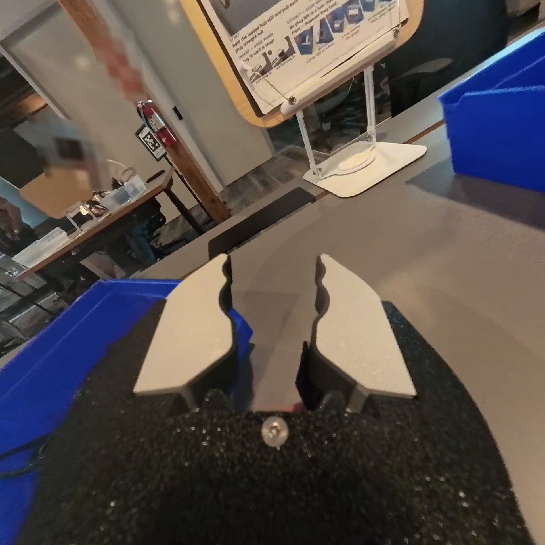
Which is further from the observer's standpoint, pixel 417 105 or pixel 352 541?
pixel 417 105

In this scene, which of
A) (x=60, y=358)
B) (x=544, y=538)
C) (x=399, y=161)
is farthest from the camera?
(x=399, y=161)

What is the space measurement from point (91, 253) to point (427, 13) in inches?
87.05

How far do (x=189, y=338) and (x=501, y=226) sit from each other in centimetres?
31.1

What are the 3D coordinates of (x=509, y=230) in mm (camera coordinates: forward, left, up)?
(225, -233, 42)

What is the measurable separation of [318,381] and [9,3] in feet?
14.13

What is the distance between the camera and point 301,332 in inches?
9.94

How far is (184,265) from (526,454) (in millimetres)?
533

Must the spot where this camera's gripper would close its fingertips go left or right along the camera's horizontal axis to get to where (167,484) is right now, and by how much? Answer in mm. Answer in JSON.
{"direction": "left", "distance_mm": 20}

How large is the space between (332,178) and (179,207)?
1.71 meters

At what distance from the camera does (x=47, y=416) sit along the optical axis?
0.31m

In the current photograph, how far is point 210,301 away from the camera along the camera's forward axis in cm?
9.1

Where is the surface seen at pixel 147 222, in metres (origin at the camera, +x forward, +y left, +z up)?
(2.147, 1.171, 0.465)

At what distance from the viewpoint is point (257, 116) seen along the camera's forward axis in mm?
375

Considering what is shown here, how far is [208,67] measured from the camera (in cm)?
292.7

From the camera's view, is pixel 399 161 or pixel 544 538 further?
pixel 399 161

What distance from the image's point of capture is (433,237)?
0.26 m

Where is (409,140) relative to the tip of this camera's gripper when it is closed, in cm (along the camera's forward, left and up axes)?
(30.6, -27.0, 25.1)

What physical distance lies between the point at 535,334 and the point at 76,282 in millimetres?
2787

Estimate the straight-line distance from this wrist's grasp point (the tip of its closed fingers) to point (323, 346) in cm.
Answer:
7.9

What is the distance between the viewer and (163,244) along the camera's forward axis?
313.3 cm

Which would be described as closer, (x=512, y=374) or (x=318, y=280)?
(x=318, y=280)

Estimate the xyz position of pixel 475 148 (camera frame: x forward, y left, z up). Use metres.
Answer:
(0.267, -0.238, 0.144)

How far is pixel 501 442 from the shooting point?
0.442 feet

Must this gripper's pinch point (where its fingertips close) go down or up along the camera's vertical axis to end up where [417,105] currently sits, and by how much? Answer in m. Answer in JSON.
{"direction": "up", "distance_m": 0.400}

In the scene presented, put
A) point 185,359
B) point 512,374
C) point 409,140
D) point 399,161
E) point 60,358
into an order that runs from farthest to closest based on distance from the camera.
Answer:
1. point 409,140
2. point 399,161
3. point 60,358
4. point 512,374
5. point 185,359

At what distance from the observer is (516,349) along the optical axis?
16.1 centimetres
